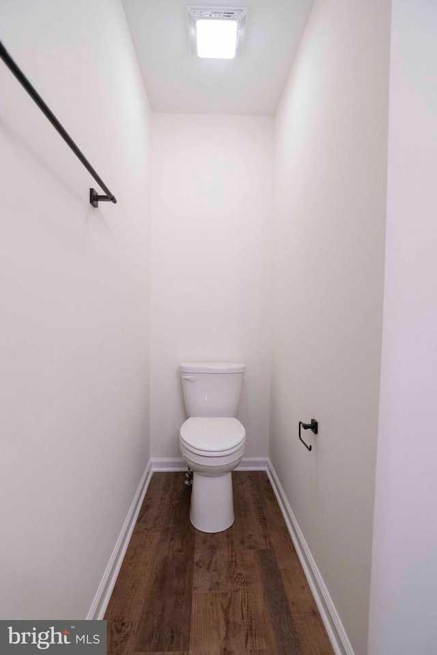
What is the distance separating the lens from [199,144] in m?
1.87

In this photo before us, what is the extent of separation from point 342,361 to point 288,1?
1556mm

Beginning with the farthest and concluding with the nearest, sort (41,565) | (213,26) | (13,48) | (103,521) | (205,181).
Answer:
(205,181)
(213,26)
(103,521)
(41,565)
(13,48)

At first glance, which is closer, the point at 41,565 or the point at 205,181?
the point at 41,565

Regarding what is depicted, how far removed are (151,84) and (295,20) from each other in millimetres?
835

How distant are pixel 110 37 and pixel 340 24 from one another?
865 mm

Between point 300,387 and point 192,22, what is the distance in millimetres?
1774

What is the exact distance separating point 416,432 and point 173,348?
147 cm

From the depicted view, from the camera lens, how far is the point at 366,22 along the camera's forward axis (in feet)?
2.60

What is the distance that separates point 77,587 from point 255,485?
1216 mm

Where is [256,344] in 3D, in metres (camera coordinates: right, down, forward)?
(0.27, 0.12, 1.96)

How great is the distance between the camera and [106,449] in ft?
3.55

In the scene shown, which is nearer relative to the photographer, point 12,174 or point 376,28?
point 12,174

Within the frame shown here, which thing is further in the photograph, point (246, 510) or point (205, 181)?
point (205, 181)

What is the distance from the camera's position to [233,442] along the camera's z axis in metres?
1.38

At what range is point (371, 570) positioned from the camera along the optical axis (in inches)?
29.5

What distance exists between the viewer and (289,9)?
4.01ft

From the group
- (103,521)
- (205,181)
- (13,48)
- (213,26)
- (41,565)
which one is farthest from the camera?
(205,181)

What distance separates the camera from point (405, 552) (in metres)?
0.75

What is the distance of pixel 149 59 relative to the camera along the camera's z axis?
4.84ft

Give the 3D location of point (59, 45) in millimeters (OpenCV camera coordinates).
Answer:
(-413, -735, 717)

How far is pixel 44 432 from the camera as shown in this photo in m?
0.67

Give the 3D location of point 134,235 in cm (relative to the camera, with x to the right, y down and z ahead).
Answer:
(-46, -51, 151)
